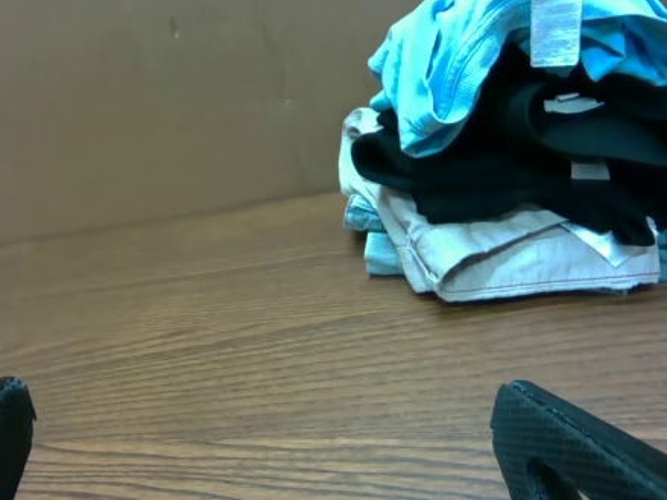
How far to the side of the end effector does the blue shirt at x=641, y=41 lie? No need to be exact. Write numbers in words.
right: twenty-two centimetres
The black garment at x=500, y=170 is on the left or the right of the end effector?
right
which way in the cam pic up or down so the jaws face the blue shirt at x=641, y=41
up
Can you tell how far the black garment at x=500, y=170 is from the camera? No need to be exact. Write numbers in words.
thirty-four centimetres
